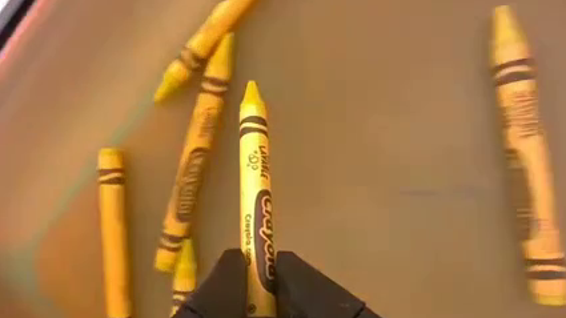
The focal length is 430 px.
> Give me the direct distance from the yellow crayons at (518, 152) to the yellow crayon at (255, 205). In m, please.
0.090
